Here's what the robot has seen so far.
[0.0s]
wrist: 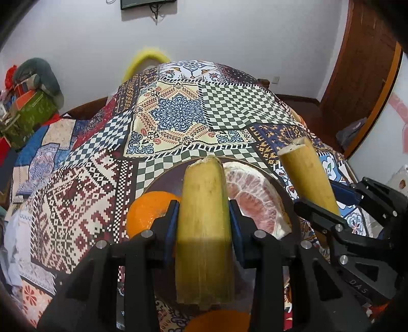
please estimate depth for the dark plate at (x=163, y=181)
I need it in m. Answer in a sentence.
That's 0.179m.

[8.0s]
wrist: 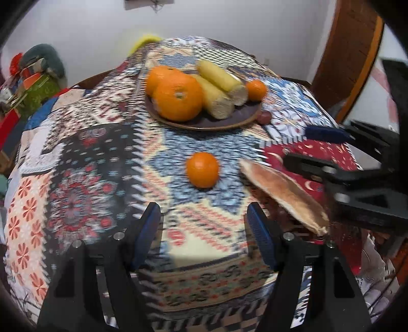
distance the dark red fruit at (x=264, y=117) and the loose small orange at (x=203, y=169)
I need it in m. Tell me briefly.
Estimated: 0.135m.

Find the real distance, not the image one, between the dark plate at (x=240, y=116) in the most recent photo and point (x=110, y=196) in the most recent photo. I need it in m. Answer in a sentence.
The distance is about 0.193m.

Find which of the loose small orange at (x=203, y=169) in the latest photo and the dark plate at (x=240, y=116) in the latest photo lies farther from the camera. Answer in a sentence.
I think the dark plate.

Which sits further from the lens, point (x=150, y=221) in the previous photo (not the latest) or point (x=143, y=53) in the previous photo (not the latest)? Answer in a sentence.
My answer is point (x=143, y=53) in the previous photo (not the latest).

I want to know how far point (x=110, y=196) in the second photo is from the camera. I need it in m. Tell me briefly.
Roughly 0.129m from the viewpoint.

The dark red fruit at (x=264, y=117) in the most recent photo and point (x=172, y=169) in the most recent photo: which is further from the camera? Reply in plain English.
Looks like the dark red fruit at (x=264, y=117) in the most recent photo.

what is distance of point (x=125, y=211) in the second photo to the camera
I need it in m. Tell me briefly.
0.125m, roughly.

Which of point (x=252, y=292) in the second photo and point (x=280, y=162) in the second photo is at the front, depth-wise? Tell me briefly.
point (x=252, y=292) in the second photo

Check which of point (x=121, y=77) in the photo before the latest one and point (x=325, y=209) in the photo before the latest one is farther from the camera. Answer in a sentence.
Point (x=121, y=77) in the photo before the latest one is more distant.

